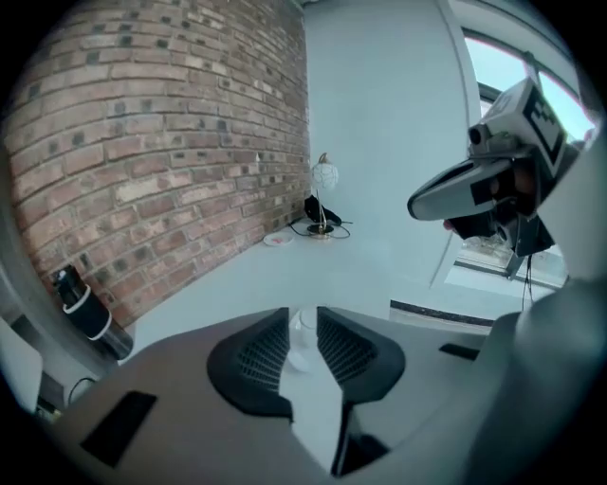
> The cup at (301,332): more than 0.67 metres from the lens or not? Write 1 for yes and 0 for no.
0
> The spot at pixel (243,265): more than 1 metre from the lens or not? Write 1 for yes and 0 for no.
0
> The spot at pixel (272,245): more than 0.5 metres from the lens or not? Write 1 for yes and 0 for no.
1
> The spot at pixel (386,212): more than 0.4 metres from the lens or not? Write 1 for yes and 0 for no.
1
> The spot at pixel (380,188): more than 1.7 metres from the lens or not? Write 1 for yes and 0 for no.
0
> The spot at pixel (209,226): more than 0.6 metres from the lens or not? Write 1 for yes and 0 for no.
0
